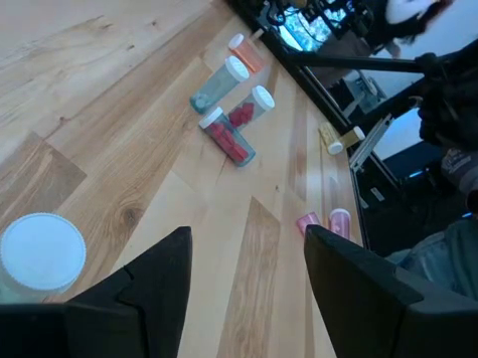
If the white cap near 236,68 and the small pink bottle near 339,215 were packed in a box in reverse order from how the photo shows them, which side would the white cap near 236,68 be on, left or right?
right

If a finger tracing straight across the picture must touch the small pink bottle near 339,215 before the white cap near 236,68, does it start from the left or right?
right

